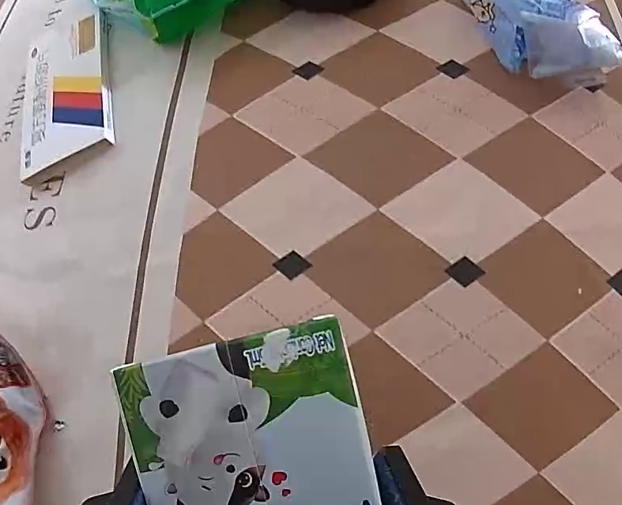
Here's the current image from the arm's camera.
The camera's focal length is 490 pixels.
Q1. closest to cam between the spot at pixel (50, 156) and the spot at pixel (271, 432)? Format: JSON
A1. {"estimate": "spot at pixel (271, 432)"}

Q2. How far does the spot at pixel (331, 75) lie from the point of view of this shot, in cm? Format: JSON
A2. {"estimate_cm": 26.4}

Q3. Compute the depth of the spot at pixel (407, 150) in camera coordinates. Use cm. Format: JSON
A3. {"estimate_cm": 24.0}

Q4. The spot at pixel (261, 114) — depth, in cm? Format: JSON
A4. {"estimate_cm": 26.3}

Q5. Give an estimate of the distance between the spot at pixel (9, 475) and the spot at pixel (261, 114). Use cm. Format: JSON
A5. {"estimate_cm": 24.7}

Q6. I'd like to know the distance between the spot at pixel (407, 150) and the spot at pixel (331, 75). Use cm. Format: JSON
A6. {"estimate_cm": 6.4}

